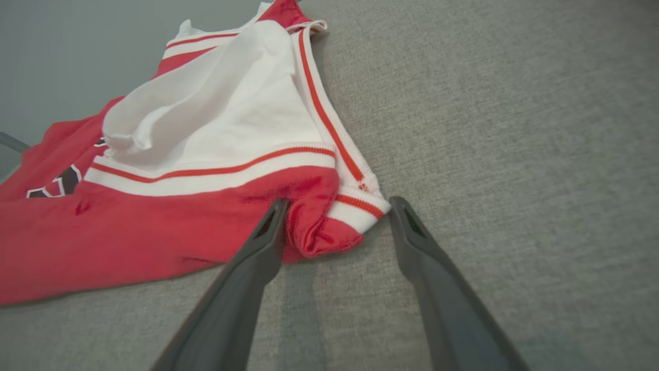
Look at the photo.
camera-to-spot at (601, 174) distance: 0.08 m
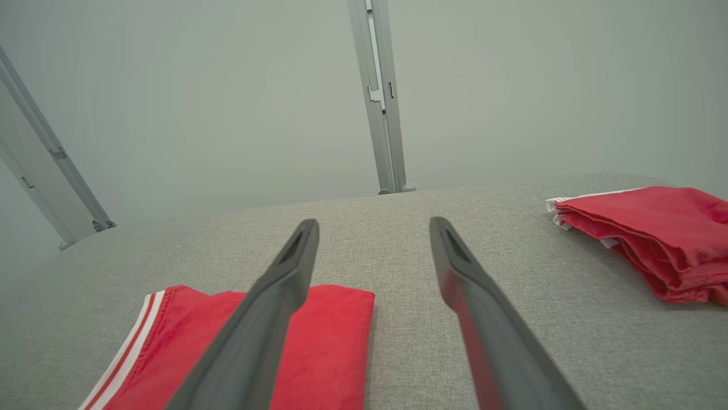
camera-to-spot at (602, 254) distance: 0.26 m
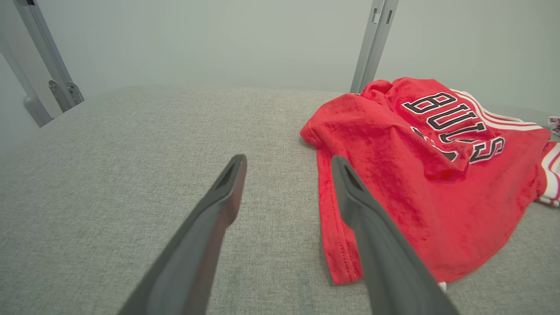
camera-to-spot at (91, 164) distance: 0.23 m
